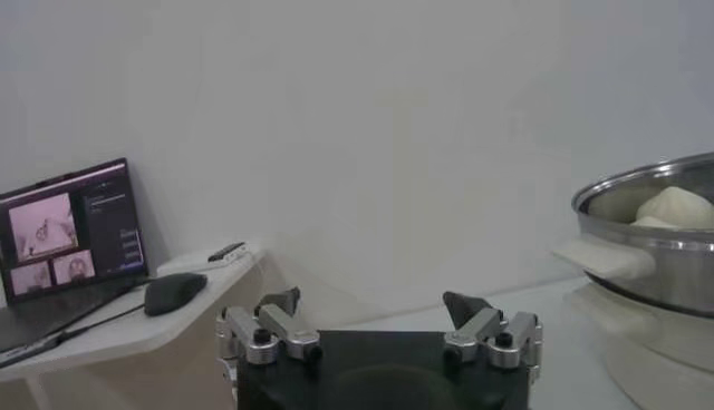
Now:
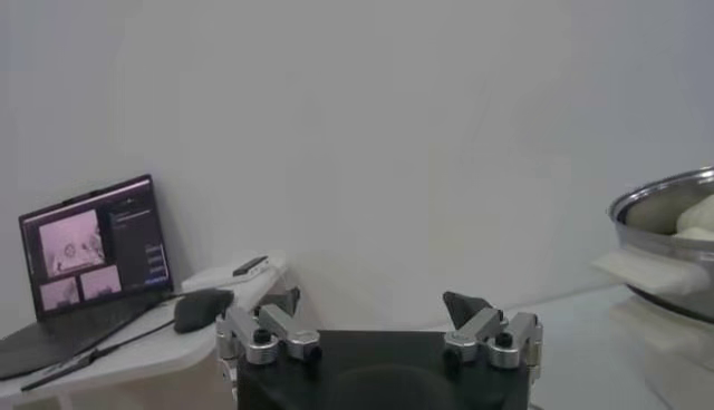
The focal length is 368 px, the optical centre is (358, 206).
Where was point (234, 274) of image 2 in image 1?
[210, 260]
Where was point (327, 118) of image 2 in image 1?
[306, 105]
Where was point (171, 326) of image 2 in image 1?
[141, 310]
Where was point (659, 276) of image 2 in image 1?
[612, 262]
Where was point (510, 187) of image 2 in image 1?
[485, 178]
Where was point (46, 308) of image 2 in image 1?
[16, 292]
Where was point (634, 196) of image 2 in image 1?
[597, 188]
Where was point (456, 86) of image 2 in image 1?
[435, 77]
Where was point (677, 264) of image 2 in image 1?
[628, 250]
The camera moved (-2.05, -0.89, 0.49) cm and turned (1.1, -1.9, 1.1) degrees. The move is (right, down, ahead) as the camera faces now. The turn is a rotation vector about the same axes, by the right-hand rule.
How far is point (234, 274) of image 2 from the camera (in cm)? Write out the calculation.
In image 1: (210, 260)
Lens distortion: small
Corrected for the turn = (210, 260) rotated by (-1.1, 1.9, -1.1) degrees = (225, 269)
Disparity in x = 225 - 234 = -9 px, too small to triangulate
Depth by eye: about 68.5 cm
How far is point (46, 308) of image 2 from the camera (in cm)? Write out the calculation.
In image 1: (16, 292)
Lens distortion: small
Corrected for the turn = (16, 292) rotated by (-1.1, 1.9, -1.1) degrees = (38, 303)
Disparity in x = 38 - 46 = -8 px, too small to triangulate
Depth by eye: about 82.7 cm
